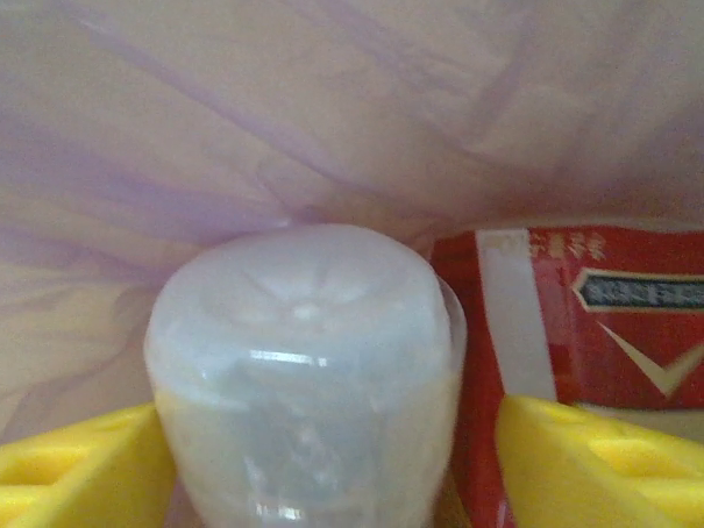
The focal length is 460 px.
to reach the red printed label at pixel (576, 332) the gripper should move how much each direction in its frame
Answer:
Right 0.047 meters, then up 0.019 meters, then forward 0.004 meters
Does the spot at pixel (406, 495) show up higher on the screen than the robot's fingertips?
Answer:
No
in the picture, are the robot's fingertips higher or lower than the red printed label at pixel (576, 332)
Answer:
Lower
